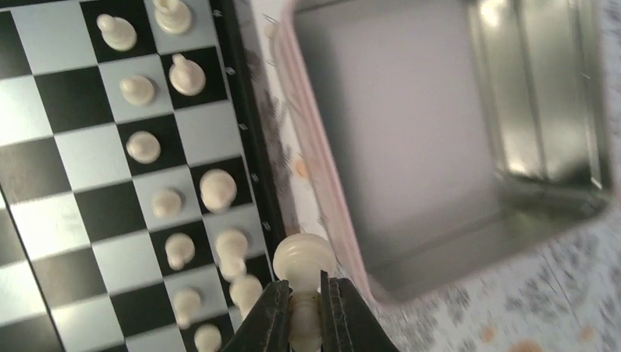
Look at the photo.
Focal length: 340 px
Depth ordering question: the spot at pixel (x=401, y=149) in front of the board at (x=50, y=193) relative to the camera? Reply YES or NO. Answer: NO
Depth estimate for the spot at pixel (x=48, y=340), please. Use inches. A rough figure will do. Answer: approx. 7 in
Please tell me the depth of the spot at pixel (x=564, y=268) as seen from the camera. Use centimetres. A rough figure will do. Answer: approx. 29 cm
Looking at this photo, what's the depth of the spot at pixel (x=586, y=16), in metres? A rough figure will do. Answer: approx. 0.20 m
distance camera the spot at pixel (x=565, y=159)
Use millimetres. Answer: approx. 244 mm
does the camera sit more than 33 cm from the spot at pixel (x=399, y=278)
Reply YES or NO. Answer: NO
